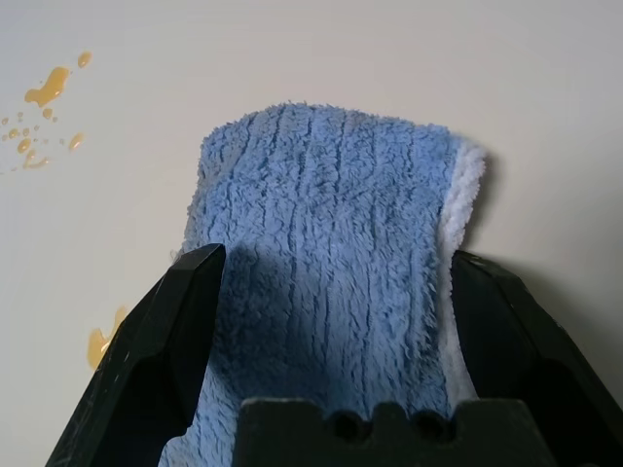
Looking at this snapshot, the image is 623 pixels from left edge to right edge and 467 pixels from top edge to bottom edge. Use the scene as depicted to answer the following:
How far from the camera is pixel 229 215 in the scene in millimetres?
130

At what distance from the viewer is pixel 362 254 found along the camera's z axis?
118 millimetres

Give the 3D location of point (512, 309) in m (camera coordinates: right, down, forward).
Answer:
(0.046, 0.017, 0.085)

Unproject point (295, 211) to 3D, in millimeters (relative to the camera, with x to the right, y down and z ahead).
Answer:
(-3, -7, 125)

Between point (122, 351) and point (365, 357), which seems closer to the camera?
point (122, 351)

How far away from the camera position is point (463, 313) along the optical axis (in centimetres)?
10.7

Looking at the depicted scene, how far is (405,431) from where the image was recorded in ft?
0.19

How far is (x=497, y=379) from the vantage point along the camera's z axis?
0.09 m

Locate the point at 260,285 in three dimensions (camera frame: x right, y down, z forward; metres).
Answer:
(-0.014, 0.017, 0.122)

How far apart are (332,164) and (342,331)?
0.177ft

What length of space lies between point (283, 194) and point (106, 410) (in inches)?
3.21

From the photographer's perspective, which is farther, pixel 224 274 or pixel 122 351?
pixel 224 274

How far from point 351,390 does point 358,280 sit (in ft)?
0.11

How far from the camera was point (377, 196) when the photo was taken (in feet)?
0.41

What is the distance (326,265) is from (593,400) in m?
0.07

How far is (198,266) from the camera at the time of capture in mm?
98

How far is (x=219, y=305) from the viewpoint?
0.396ft

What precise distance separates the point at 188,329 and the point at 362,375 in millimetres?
55

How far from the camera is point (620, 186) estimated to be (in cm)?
10.6

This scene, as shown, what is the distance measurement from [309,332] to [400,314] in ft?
0.09
